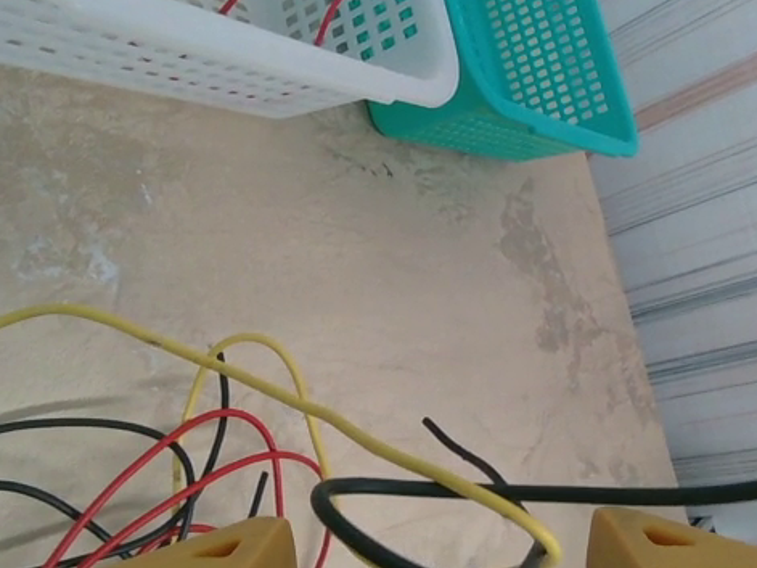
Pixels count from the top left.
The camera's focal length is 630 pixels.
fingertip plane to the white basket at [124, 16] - 13.6 cm.
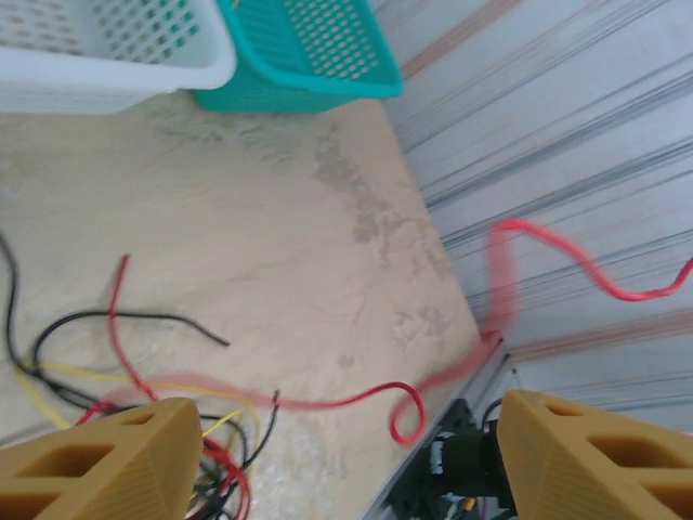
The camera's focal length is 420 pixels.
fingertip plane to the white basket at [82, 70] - 15.5 cm.
